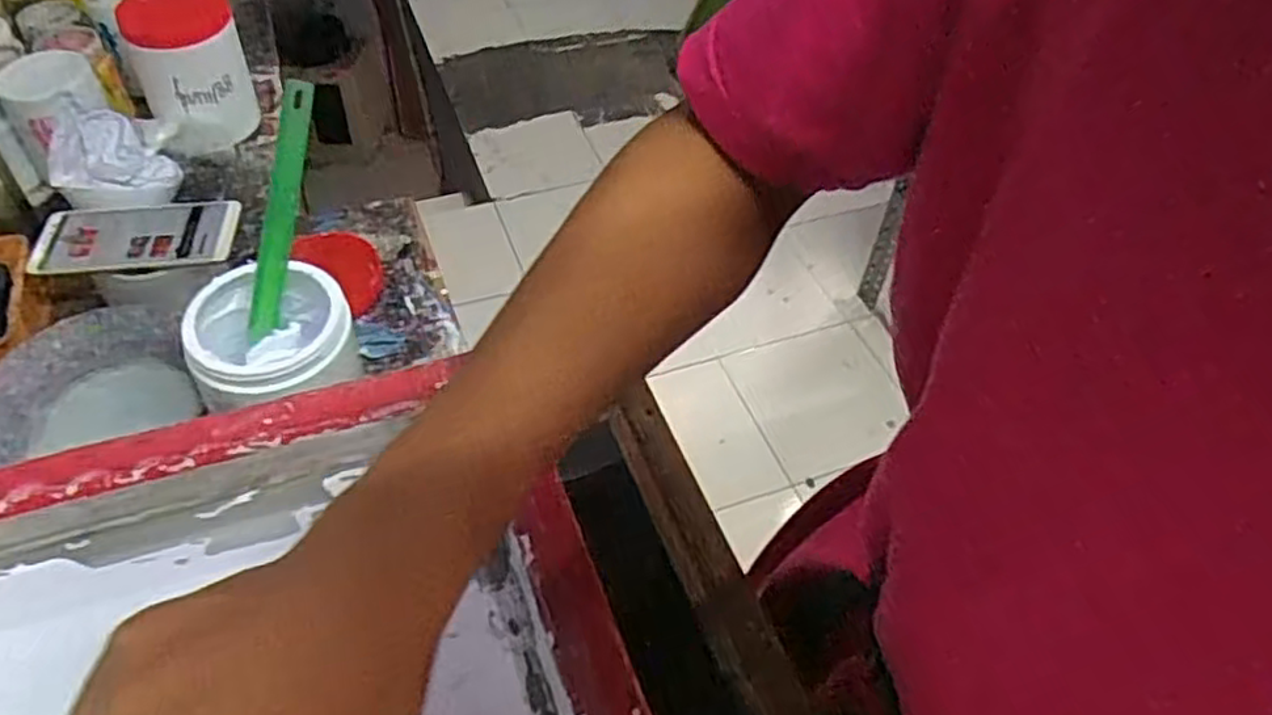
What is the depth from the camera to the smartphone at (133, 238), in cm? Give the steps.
Edge pixels: (33, 247), (236, 233)
Physical size across the line of sight ≈ 17.0 cm
Size in the image = sqrt((236 - 33)^2 + (247 - 233)^2) = 203 px
Focal length ≈ 830 px
Distance = focal length * physical size / size in the image = 830 * 17.0 / 203 = 69.5 cm
